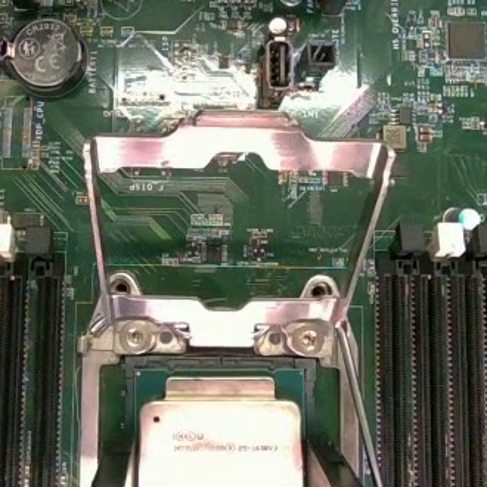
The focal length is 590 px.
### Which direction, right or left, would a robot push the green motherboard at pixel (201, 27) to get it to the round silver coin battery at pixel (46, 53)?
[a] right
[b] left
b

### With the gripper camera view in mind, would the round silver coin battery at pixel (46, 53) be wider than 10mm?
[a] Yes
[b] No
a

